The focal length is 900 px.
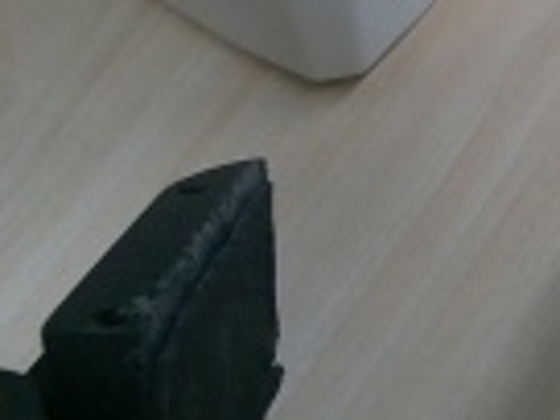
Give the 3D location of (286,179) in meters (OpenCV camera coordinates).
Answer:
(0.002, -0.006, 0.184)

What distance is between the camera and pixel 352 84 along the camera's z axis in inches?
7.45

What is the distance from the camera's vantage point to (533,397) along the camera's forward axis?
0.160 meters

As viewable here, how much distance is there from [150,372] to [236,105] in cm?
12.5

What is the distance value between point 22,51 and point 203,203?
12.8 centimetres

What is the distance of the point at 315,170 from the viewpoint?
0.184 meters

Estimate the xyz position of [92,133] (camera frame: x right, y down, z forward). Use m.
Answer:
(-0.037, -0.016, 0.196)

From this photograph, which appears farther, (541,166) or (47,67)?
(47,67)

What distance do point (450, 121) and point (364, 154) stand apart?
0.063ft

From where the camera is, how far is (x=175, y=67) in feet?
0.652

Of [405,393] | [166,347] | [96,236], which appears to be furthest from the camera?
[96,236]

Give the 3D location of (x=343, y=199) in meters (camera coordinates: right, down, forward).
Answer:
(0.013, -0.002, 0.180)

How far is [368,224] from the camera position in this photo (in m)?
0.177

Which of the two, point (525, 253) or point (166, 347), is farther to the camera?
point (525, 253)

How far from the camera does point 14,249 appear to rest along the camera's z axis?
19.0 centimetres

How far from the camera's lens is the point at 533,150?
0.176m

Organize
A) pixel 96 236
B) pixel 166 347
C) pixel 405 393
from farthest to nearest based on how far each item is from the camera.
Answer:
pixel 96 236 > pixel 405 393 > pixel 166 347

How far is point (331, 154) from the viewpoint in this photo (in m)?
0.185

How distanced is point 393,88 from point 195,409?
0.391 feet

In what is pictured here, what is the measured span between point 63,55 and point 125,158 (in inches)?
1.17

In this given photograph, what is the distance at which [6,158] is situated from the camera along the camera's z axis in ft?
0.650

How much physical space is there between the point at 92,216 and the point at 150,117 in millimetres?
24

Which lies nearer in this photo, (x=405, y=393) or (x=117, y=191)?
(x=405, y=393)
